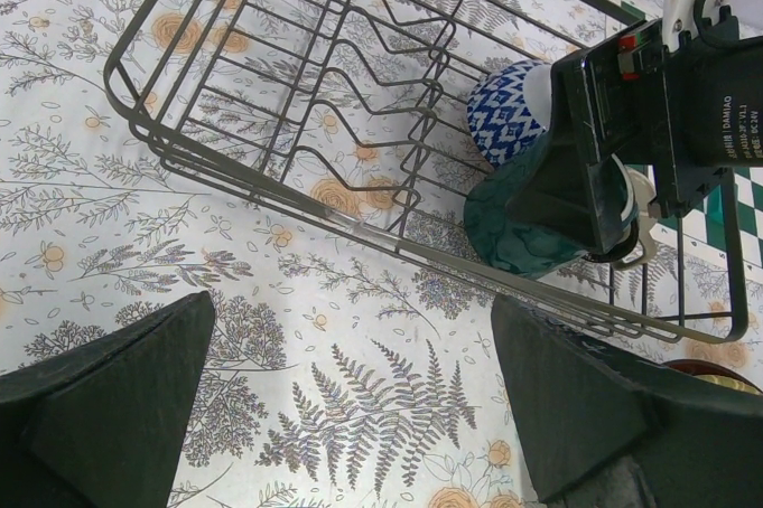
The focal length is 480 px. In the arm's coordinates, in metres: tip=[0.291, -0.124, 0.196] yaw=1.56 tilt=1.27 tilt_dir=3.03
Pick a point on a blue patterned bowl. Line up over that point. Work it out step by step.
Blue patterned bowl: pixel (509, 99)
Spot straight below the gripper: (261, 374)
Gap right in the picture ≈ 0.169 m
Gap up in the picture ≈ 0.212 m
Picture right, in the arm's axes = (cos(yaw), sin(yaw)) = (cos(1.56), sin(1.56)) = (0.011, 1.000)
Picture up, in the arm's axes = (-sin(yaw), cos(yaw)) = (-1.000, 0.011)
Move = gap right × picture right + gap up × picture up = 0.169 × (0.011, 1.000) + 0.212 × (-1.000, 0.011) = (-0.210, 0.171) m
New position = tip + move = (0.291, -0.124) + (-0.210, 0.171) = (0.081, 0.047) m
Distance to move = √((-0.210)² + 0.171²) = 0.271 m
Lined up before moving (within 0.02 m)? 0.271 ≥ 0.02, so no
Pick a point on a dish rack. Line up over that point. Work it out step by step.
Dish rack: pixel (357, 72)
Spot straight below the gripper: (261, 374)
Gap right in the picture ≈ 0.063 m
Gap up in the picture ≈ 0.259 m
Picture right, in the arm's axes = (cos(yaw), sin(yaw)) = (cos(1.56), sin(1.56)) = (0.011, 1.000)
Picture up, in the arm's axes = (-sin(yaw), cos(yaw)) = (-1.000, 0.011)
Move = gap right × picture right + gap up × picture up = 0.063 × (0.011, 1.000) + 0.259 × (-1.000, 0.011) = (-0.258, 0.066) m
New position = tip + move = (0.291, -0.124) + (-0.258, 0.066) = (0.033, -0.058) m
Distance to move = √((-0.258)² + 0.066²) = 0.266 m
Lined up before moving (within 0.02 m)? 0.266 ≥ 0.02, so no
